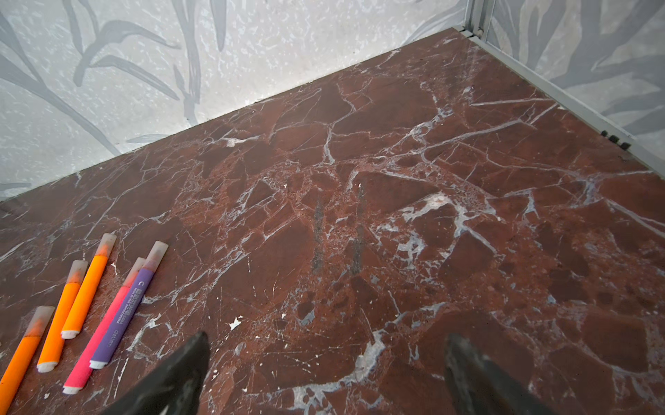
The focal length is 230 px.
Input: On which side should I place a label so it sits over the pink pen seen at column 81, row 370, right or left?
A) left B) right
Output: A
Input: If you cropped rows off the top of the photo one at a time, which of the slim orange marker pen seen at column 74, row 320 or the pale translucent pen cap seen at column 158, row 251 would disappear first?
A) the slim orange marker pen B) the pale translucent pen cap
Output: B
Input: Where should a highlight box go to cover the pale translucent pen cap seen at column 158, row 251, right or left?
A) right B) left
Output: B
Input: Which way should the gripper move sideways to bump into the purple pen seen at column 112, row 339, left or right, from the camera's view?
A) right B) left
Output: B
